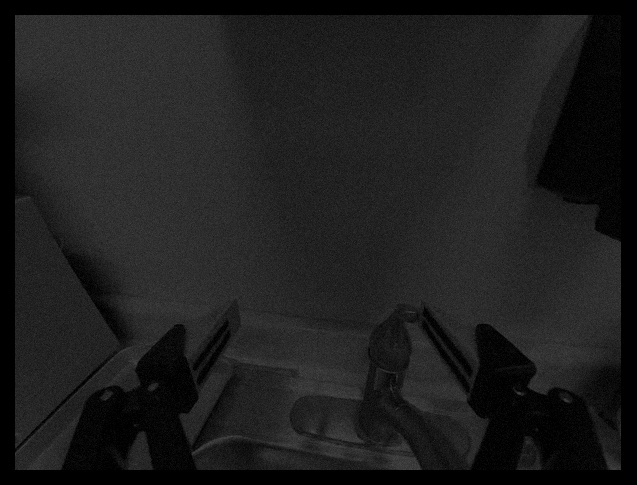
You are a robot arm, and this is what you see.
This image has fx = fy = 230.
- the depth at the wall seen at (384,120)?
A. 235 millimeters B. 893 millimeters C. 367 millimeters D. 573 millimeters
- A. 235 millimeters
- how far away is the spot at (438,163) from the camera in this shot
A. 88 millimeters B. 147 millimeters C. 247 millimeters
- C. 247 millimeters
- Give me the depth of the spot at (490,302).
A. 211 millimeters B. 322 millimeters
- B. 322 millimeters
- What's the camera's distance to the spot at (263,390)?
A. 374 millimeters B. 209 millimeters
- A. 374 millimeters
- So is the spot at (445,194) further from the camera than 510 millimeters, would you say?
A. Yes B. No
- B. No
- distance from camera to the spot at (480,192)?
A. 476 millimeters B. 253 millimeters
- B. 253 millimeters
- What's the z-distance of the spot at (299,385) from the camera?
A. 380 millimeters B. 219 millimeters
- A. 380 millimeters
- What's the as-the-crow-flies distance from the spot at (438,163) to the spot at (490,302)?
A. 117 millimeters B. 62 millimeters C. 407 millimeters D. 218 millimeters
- D. 218 millimeters
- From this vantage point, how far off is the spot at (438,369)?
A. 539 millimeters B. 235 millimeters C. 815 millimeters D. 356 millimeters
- D. 356 millimeters
